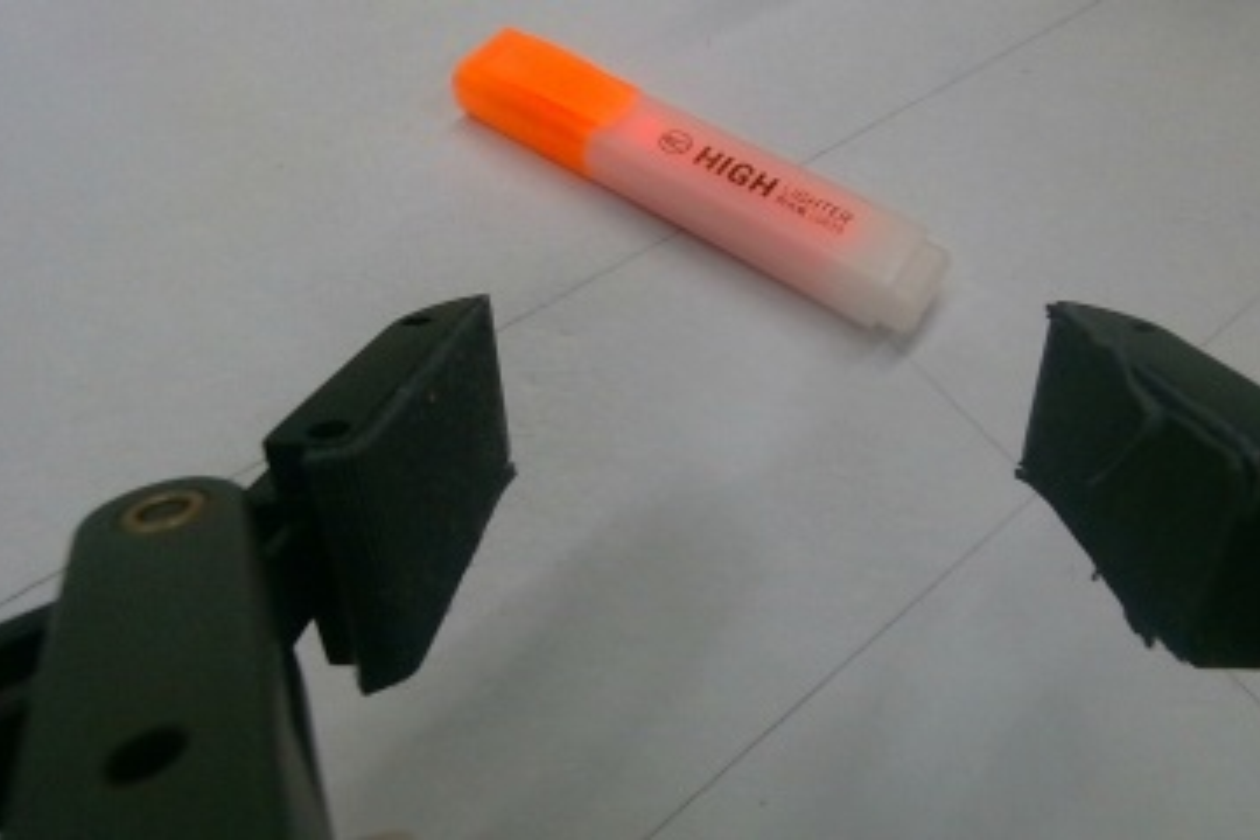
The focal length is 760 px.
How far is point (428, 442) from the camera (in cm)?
8.6
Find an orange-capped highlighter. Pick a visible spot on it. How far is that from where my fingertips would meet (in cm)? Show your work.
Where the fingertips would meet: pixel (751, 387), depth ≈ 10.8 cm
Orange-capped highlighter: pixel (845, 250), depth ≈ 15.5 cm
Ahead = object depth - fingertip depth = 15.5 - 10.8 = 4.7 cm
Right of the fingertips ≈ 2.1 cm
Down from the fingertips ≈ -3.0 cm
Distance = √(ahead² + right² + down²) = √(4.7² + 2.1² + (-3.0)²) = 6.0 cm
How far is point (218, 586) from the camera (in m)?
0.062
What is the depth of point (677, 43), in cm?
20.3
